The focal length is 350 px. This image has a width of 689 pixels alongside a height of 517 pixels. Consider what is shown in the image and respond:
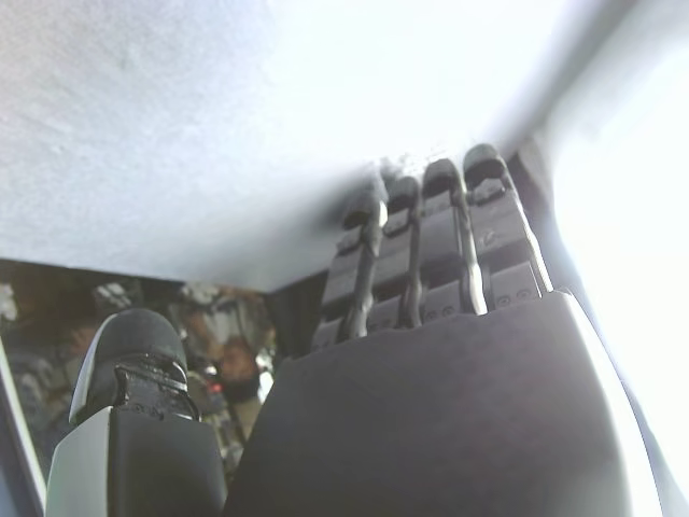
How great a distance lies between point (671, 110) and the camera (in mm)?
351

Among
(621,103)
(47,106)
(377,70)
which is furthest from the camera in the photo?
(621,103)

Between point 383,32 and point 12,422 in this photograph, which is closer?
point 383,32

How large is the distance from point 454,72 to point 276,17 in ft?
0.57

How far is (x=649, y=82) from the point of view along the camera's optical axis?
1.155 ft

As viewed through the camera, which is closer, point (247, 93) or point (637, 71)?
point (247, 93)

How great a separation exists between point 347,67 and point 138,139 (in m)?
0.15

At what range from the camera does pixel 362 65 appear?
25.2cm

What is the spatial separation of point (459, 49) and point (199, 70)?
7.69 inches

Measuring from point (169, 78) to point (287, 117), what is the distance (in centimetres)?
9.1

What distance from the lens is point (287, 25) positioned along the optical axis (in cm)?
19.7

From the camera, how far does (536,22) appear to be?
28.6cm

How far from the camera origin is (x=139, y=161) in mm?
253

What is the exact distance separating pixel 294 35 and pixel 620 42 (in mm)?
346

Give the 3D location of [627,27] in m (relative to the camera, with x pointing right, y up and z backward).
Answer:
(0.252, 0.242, -0.337)

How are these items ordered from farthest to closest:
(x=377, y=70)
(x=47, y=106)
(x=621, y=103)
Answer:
(x=621, y=103) > (x=377, y=70) > (x=47, y=106)

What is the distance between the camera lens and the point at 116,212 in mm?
299

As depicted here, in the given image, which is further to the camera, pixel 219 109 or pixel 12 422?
pixel 12 422

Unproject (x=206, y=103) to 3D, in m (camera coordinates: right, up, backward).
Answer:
(-0.105, 0.110, -0.228)

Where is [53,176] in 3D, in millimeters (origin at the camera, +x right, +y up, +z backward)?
(-209, 66, -231)

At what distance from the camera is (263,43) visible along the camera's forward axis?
0.664 feet

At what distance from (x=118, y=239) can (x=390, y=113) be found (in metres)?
0.28

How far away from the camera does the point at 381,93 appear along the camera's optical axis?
11.51 inches
